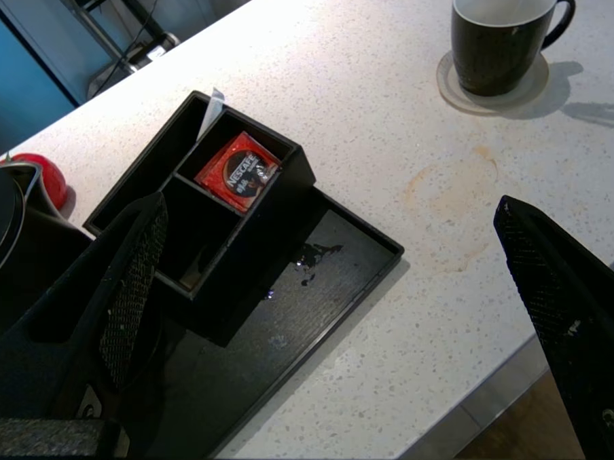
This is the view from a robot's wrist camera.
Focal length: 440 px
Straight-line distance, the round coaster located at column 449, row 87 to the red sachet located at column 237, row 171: 25.4 cm.
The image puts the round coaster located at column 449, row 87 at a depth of 48.7 cm.
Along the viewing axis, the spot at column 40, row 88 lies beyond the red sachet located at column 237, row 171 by 113.8 cm.
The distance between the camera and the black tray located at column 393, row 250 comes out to 39.9 cm.
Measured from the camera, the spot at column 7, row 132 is 156.9 cm away.
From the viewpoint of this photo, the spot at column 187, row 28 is 171.9 cm away.
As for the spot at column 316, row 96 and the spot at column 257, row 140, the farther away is the spot at column 316, row 96.
